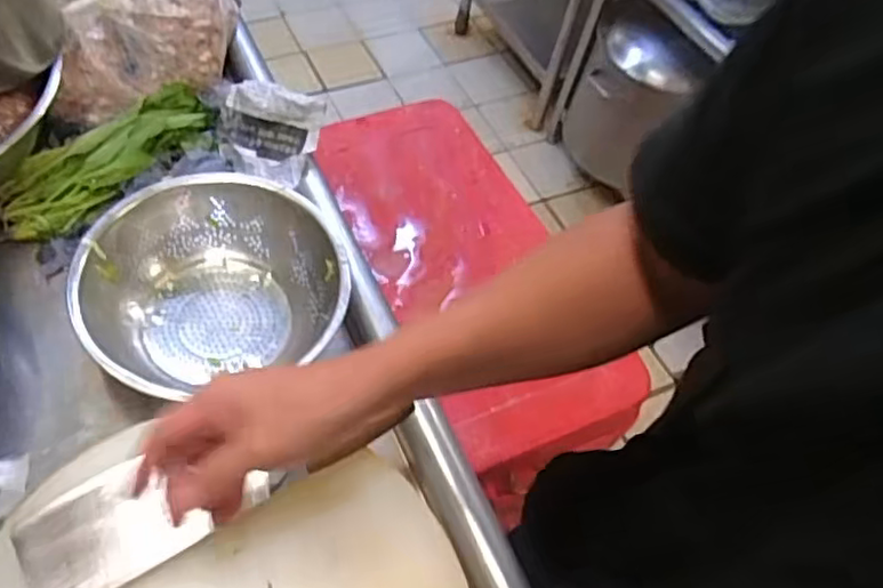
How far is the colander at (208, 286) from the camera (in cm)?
70.7
